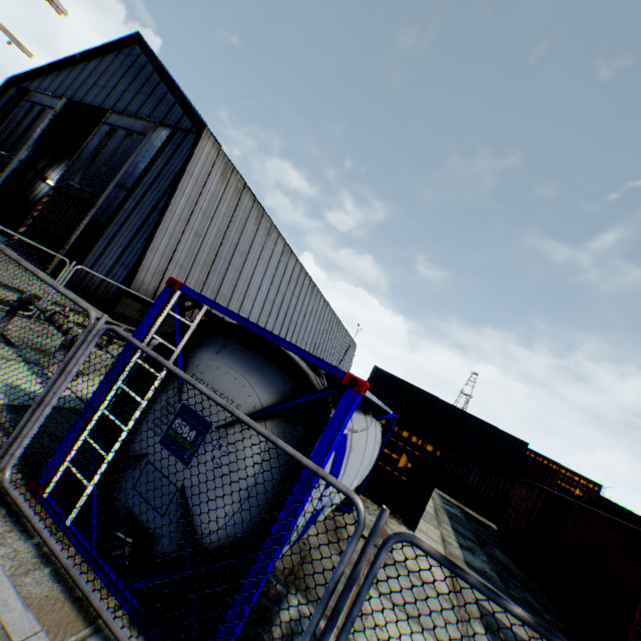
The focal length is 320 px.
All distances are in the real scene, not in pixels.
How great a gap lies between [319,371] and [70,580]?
316 cm

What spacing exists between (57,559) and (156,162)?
770 inches

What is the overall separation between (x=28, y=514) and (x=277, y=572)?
3343 millimetres

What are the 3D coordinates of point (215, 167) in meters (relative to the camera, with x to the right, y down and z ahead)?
(-6.01, -8.77, 18.41)

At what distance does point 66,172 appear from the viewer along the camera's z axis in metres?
19.7

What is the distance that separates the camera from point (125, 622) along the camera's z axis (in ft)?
9.77

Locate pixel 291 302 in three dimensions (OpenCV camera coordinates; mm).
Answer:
(-2776, -1705, 31172)

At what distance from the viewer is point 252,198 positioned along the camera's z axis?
22188 mm

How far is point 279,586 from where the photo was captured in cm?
456

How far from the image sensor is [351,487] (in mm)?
6348

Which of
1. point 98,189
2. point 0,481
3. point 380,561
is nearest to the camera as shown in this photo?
point 380,561

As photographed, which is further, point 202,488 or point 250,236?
point 250,236

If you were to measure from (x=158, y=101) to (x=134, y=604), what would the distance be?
24.7 metres

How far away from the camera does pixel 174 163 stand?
17422mm

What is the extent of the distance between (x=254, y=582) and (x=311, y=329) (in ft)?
114

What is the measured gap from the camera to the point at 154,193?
17078mm

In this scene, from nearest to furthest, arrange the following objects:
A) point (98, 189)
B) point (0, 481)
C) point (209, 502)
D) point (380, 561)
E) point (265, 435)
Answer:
point (380, 561) → point (265, 435) → point (209, 502) → point (0, 481) → point (98, 189)

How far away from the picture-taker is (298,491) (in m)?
3.00

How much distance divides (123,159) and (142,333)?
19499 millimetres

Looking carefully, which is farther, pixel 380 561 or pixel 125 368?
pixel 125 368

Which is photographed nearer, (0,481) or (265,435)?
(265,435)

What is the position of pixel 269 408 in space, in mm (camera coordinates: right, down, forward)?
(-531, 921, 3367)

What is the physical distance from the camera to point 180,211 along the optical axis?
16.7 meters
